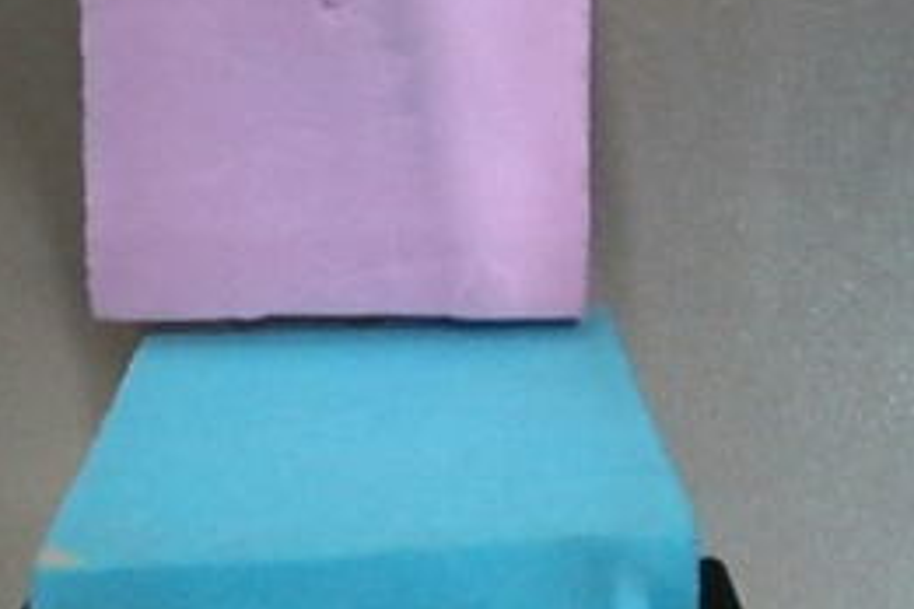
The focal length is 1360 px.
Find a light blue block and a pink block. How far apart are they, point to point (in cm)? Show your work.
Light blue block: at (365, 575), depth ≈ 11.8 cm
Pink block: at (334, 33), depth ≈ 16.1 cm
Offset in the image plane ≈ 5.1 cm
Depth offset = 16.1 - 11.8 = 4.3 cm
Total distance = sqrt(offset in the image plane^2 + depth offset^2) = sqrt(5.1^2 + 4.3^2) = 6.7 cm
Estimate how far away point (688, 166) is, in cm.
22.0
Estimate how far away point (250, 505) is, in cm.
12.6
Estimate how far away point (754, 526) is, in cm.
22.6
